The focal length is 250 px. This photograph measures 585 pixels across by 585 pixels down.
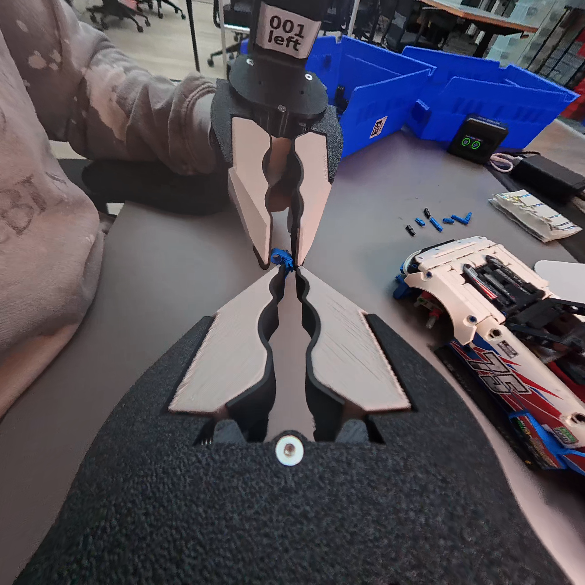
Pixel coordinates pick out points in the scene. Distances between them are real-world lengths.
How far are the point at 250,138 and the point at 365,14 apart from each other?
5.787 meters

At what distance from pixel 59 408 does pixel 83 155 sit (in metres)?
0.298

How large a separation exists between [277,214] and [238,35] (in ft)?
11.858

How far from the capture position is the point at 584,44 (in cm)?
320.9

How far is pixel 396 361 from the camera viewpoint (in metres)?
0.077

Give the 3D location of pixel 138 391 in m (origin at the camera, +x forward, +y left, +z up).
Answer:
(0.068, 0.042, -0.027)

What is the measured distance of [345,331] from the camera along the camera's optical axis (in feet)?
0.290

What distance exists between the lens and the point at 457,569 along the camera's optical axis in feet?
0.124

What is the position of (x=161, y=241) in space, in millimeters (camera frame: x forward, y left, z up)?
(253, 135, 52)

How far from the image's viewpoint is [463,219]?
0.342m

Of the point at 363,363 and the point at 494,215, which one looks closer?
the point at 363,363

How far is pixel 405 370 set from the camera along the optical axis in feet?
0.243

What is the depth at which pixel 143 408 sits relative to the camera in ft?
0.208

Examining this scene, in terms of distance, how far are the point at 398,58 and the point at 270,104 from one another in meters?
0.485

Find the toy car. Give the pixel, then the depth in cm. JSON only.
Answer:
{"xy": [494, 345], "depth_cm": 18.5}

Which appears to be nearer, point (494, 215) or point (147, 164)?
point (147, 164)

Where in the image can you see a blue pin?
[286, 264]

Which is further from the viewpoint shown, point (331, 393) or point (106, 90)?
point (106, 90)

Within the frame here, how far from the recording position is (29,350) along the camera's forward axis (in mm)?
161
